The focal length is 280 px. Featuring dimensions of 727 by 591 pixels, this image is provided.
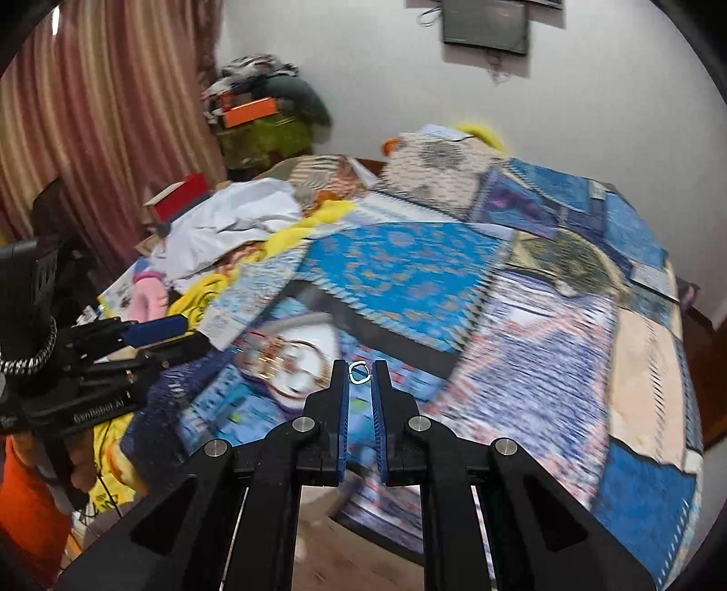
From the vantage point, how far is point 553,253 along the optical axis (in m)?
0.360

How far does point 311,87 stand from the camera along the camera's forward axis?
1244 millimetres

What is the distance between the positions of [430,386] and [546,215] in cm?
52.7

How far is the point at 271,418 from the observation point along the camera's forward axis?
22.3 centimetres

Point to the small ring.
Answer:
(358, 372)

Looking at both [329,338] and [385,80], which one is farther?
[385,80]

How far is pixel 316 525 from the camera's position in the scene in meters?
0.128

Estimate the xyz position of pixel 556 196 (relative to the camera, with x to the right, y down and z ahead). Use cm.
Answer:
(50.8, -26.2, 53.5)

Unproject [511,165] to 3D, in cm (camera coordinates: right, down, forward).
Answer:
(39.7, -34.0, 56.8)

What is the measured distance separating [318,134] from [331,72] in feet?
1.468

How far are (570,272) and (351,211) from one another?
440mm

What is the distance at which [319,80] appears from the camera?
4.246 feet

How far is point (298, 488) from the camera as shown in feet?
0.208

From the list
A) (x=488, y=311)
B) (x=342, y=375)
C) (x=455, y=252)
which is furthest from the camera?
(x=455, y=252)

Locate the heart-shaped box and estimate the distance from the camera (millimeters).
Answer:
(290, 358), 242 millimeters

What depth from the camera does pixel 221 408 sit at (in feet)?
0.755

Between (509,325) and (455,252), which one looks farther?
(455,252)

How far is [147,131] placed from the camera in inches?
43.04

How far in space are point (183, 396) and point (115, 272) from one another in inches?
63.80
